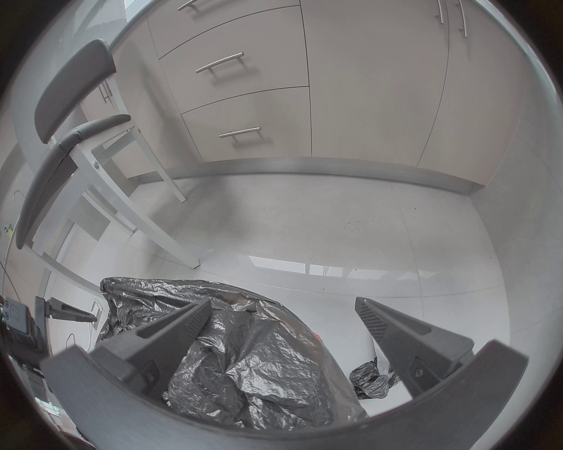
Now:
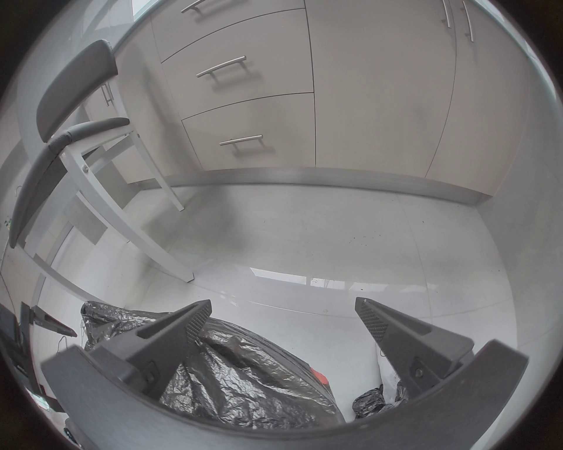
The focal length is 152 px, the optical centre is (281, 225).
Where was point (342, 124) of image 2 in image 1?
[336, 116]
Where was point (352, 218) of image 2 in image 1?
[347, 205]
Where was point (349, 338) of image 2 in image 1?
[344, 315]
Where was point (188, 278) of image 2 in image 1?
[194, 265]
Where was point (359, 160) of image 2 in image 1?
[353, 150]
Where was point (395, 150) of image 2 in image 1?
[388, 141]
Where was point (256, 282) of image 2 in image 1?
[258, 265]
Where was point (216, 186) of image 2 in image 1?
[216, 177]
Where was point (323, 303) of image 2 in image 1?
[320, 283]
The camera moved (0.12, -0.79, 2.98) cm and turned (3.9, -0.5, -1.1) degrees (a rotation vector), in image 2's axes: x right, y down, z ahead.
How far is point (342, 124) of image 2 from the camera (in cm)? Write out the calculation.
Same point in image 1: (336, 116)
Lens distortion: too large to triangulate
Depth by eye ≈ 34.7 cm
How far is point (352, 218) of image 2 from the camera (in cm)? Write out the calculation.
Same point in image 1: (347, 205)
Lens distortion: small
Without the rotation = (347, 205) rotated by (-3.9, 0.5, 1.1) degrees = (348, 217)
Disparity in x = 348 − 352 = -4 px, too small to triangulate
Depth by eye ≈ 45.7 cm
